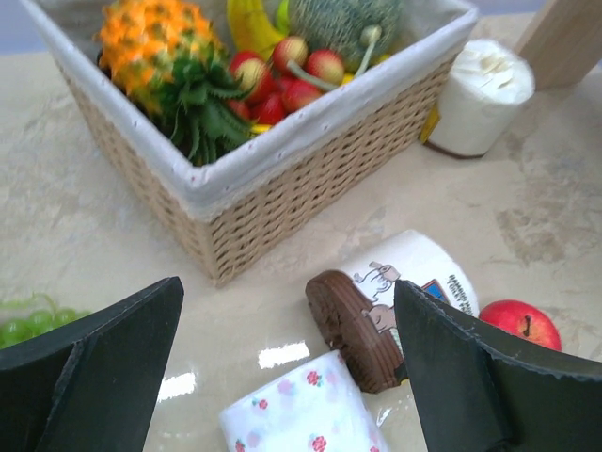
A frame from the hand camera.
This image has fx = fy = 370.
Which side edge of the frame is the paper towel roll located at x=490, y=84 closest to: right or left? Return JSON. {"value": "right"}
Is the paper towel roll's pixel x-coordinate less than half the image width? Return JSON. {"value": "no"}
